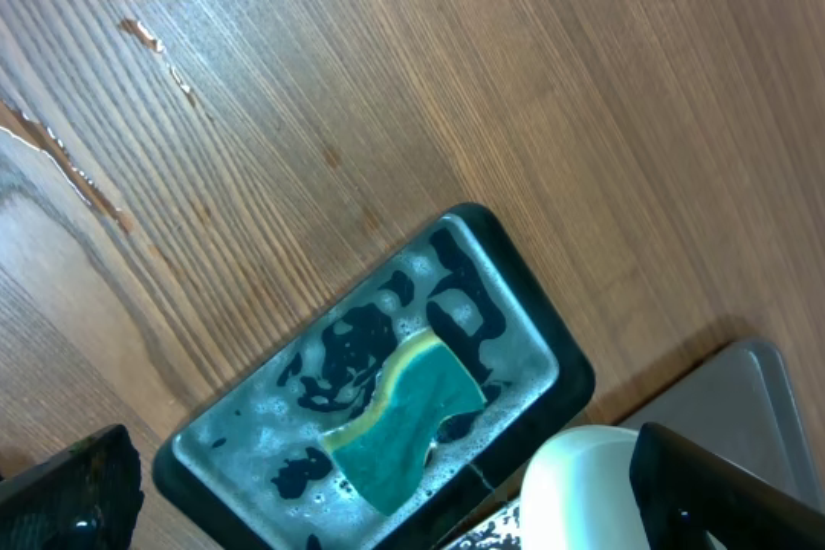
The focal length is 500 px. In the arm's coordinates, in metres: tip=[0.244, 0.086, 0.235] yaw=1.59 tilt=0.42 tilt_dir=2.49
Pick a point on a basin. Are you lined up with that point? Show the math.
Basin: pixel (515, 291)
Where the gripper would land: (284, 279)
Error right in the image: about 0.173 m
Error up in the image: about -0.013 m
Image right, in the arm's axes = (cos(yaw), sin(yaw)) = (cos(1.59), sin(1.59)) = (-0.019, 1.000)
Image up, in the arm's axes = (-sin(yaw), cos(yaw)) = (-1.000, -0.019)
Move = error right * image right + error up * image up = 0.173 * (-0.019, 1.000) + (-0.013) * (-1.000, -0.019) = (0.010, 0.173) m
Goal = tip + move = (0.244, 0.086) + (0.010, 0.173) = (0.254, 0.259) m
Distance to move = sqrt(0.010^2 + 0.173^2) = 0.173 m
Lined up (within 0.02 m)? 0.173 >= 0.02, so no
